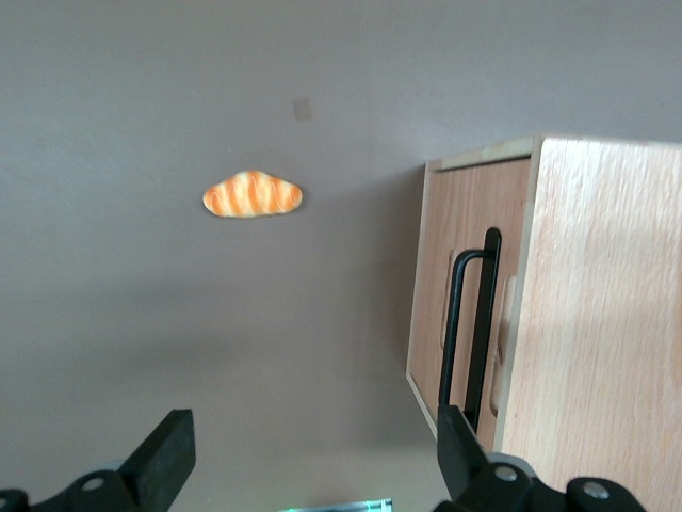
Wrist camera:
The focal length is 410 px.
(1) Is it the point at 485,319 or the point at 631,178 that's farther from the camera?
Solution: The point at 485,319.
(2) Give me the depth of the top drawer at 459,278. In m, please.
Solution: 0.371m.
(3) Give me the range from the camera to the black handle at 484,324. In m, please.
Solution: 0.379m.
